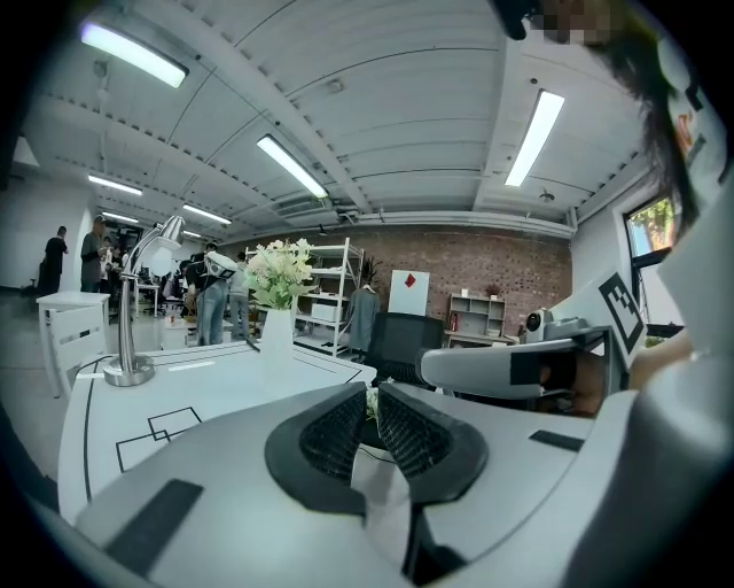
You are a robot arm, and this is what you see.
How far away from the viewer does the spot at <390, 224> sit? A rough figure will do. about 3.0 meters
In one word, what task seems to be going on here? Arranging
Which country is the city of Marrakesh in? Morocco
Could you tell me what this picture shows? A wide-angle view from behind a black-tipped gripper shows a white table with a desk lamp and a vase of pale flowers, in a busy room with a brick wall and people in the background.
Would you say the table vase at <276, 346> sits under 0.2 meters away from the camera? True or false? false
In the actual world, the spot at <462, 201> is how far from the spot at <286, 343>? A rough figure will do. about 3.2 meters
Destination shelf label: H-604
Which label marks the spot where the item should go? It should go to the shelf labelled H-604.
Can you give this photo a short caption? Gripper at a white workshop table
